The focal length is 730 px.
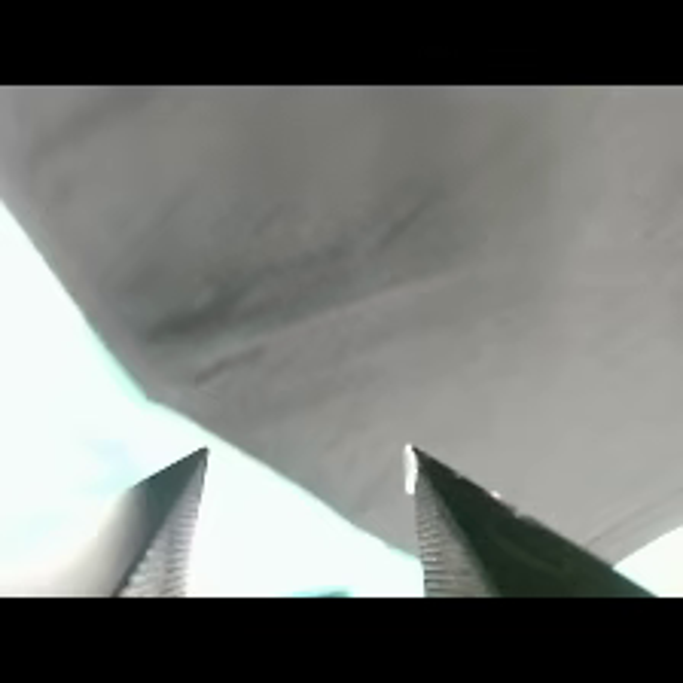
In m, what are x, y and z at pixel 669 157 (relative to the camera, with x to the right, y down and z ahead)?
(0.118, -0.066, 0.246)

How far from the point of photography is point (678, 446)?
0.317 meters

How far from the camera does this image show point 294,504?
28.9 centimetres

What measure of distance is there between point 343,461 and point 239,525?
0.162ft

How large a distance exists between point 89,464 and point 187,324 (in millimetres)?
68

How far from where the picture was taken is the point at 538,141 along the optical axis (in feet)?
0.770

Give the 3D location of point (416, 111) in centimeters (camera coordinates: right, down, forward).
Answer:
(3.0, -7.4, 22.3)

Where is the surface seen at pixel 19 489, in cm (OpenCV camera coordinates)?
(-10.9, 5.0, 26.8)

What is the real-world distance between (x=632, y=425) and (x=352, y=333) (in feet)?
0.440

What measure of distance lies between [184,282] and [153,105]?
0.055 m

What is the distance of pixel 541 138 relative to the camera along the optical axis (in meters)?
0.234

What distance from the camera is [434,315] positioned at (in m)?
0.259

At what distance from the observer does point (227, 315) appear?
244 mm

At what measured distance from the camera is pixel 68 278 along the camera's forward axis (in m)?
0.229

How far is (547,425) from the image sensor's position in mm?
295

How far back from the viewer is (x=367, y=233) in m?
0.239

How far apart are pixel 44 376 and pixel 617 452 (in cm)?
23.1

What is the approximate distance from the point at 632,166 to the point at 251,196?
0.420 feet

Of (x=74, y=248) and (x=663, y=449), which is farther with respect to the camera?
(x=663, y=449)
